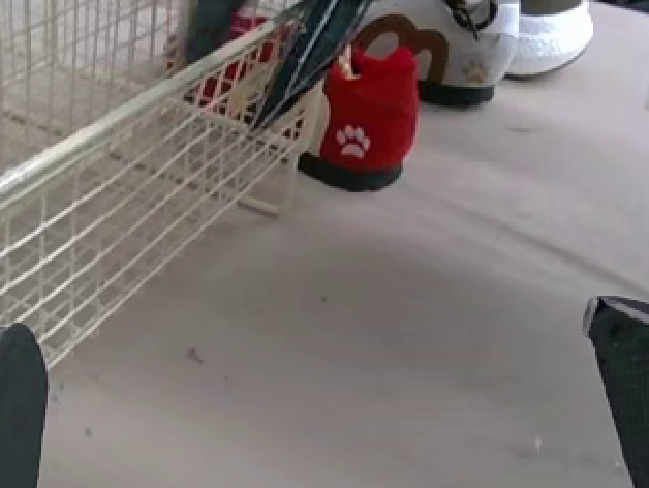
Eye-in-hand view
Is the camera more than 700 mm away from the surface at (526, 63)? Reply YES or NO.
NO

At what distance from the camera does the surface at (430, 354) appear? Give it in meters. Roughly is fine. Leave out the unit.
0.32

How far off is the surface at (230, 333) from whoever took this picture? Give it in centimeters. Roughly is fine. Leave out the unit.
30

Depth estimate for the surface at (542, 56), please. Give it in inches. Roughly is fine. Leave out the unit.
22

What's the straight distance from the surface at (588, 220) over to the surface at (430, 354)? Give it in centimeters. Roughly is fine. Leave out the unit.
15

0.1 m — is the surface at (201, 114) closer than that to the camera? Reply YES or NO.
NO

